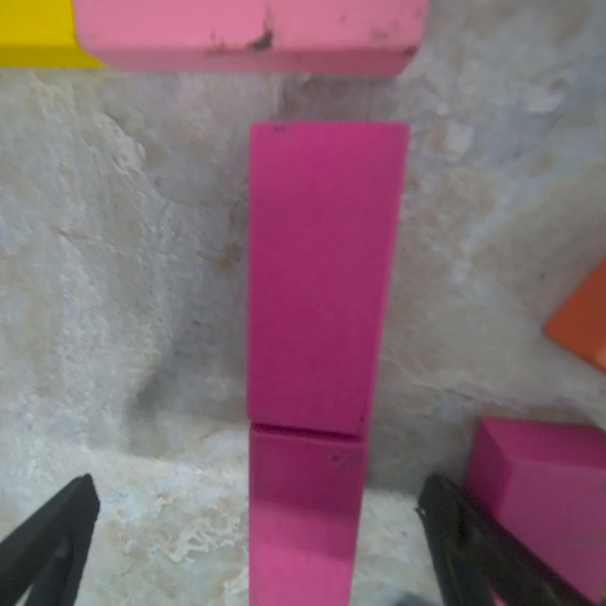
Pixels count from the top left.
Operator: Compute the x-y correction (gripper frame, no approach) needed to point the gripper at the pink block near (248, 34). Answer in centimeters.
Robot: 0.4 centimetres left, then 10.1 centimetres up.
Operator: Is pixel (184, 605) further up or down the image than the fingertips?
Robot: Down.
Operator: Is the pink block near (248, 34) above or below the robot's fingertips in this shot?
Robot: Above.
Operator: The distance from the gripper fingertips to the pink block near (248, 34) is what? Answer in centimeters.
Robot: Roughly 10.1 centimetres.
